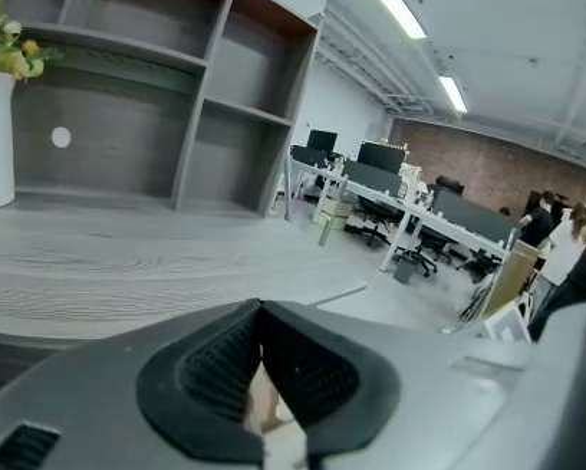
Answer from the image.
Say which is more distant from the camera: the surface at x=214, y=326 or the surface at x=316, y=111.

the surface at x=316, y=111

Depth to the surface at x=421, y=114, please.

around 4.54 meters

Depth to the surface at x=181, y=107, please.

around 0.45 meters

